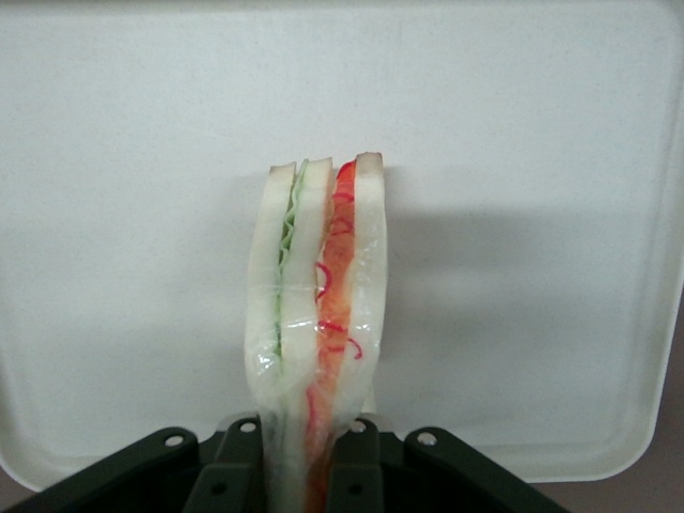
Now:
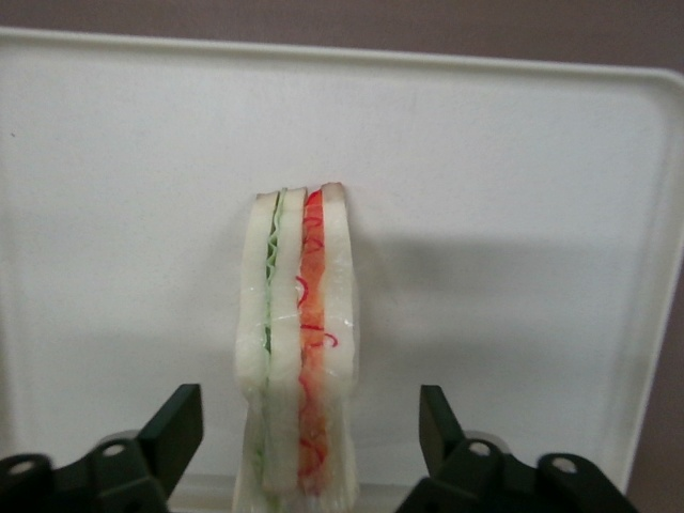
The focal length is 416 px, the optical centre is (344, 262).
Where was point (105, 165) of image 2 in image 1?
[72, 132]
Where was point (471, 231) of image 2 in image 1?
[473, 170]
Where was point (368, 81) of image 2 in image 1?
[347, 13]
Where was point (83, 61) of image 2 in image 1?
[32, 16]
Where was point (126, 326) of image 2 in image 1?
[116, 305]
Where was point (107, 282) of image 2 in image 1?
[91, 260]
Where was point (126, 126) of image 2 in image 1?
[90, 87]
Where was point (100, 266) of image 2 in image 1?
[82, 244]
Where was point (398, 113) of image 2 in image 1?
[383, 46]
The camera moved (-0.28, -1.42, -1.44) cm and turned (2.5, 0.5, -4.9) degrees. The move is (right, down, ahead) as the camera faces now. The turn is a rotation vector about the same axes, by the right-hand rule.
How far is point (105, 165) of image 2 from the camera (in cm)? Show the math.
Match in image 1: (72, 132)
Lens distortion: small
With the camera's turn undone = (72, 132) rotated by (-2.5, -0.5, 4.9) degrees = (82, 128)
Disparity in y = 128 - 165 = -37 px
Pixels from centre = 128 - 262 = -134 px
Depth = (focal length * move down - pixels from centre * move ahead) / disparity = (416 * (-1.42) - (-134) * (-1.44)) / (-37) = (-590.72 - 192.96) / (-37) = -783.68 / (-37) = 21.2 cm
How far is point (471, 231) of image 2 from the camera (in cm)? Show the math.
Match in image 1: (473, 170)
Lens distortion: small
With the camera's turn undone = (473, 170) rotated by (-2.5, -0.5, 4.9) degrees = (475, 200)
Disparity in y = 200 - 231 = -31 px
Pixels from centre = 200 - 262 = -62 px
Depth = (focal length * move down - pixels from centre * move ahead) / disparity = (416 * (-1.42) - (-62) * (-1.44)) / (-31) = (-590.72 - 89.28) / (-31) = -680 / (-31) = 21.9 cm
